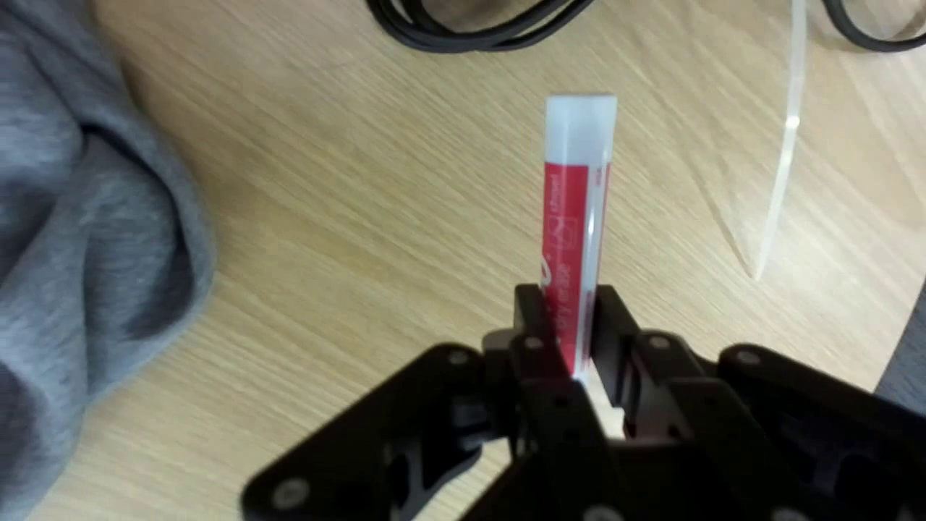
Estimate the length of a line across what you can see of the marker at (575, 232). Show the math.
Actual size ≈ 1.6 cm
Endpoints: (542, 230), (601, 235)
Size in pixels = sqrt((601 - 542)^2 + (235 - 230)^2) = 59 px
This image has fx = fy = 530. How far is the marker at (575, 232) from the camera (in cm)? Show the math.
Depth = focal length * actual size / size in pixels = 530 * 1.6 / 59 = 14.4 cm
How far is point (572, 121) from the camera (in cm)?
13.5
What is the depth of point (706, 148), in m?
0.274
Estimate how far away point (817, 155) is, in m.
0.289
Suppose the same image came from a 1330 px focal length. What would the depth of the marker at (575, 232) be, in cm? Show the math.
Depth = focal length * actual size / size in pixels = 1330 * 1.6 / 59 = 36.1 cm
